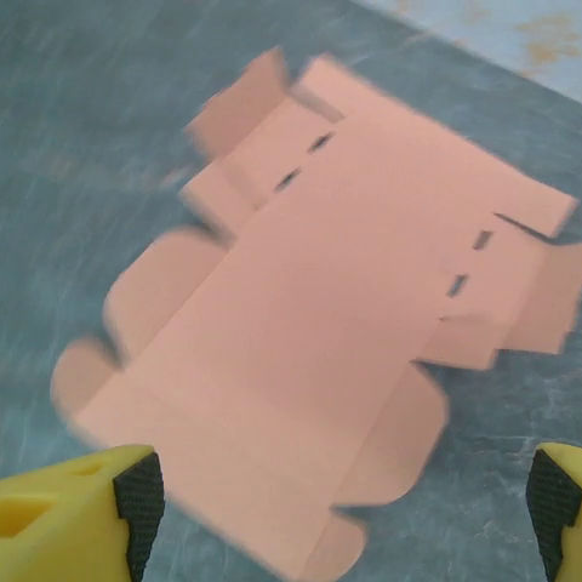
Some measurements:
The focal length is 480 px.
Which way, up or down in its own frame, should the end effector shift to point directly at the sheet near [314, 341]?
Down.
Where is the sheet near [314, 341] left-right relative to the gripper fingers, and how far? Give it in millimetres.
18 mm to the left.
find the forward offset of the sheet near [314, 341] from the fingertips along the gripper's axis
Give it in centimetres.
~18.6 cm.
